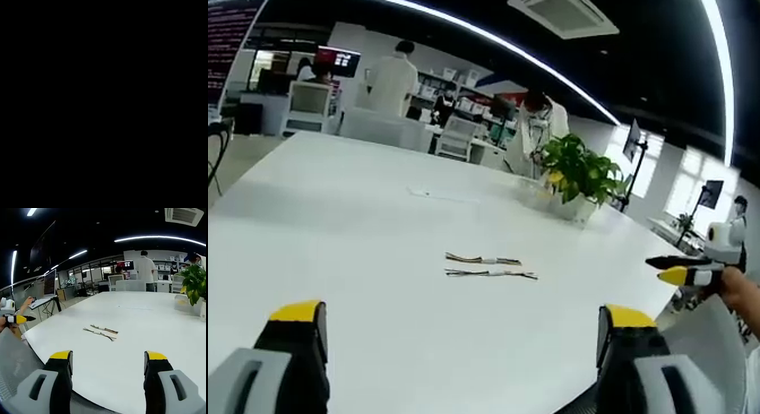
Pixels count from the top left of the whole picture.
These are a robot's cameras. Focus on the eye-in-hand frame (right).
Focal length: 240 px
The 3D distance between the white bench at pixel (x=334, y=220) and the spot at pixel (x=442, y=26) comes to 525.9 centimetres.
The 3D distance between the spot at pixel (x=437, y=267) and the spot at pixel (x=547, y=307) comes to 19.6 centimetres.
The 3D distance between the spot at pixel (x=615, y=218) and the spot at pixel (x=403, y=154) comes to 134.7 centimetres.
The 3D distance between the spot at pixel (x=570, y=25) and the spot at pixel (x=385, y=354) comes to 324.8 centimetres.
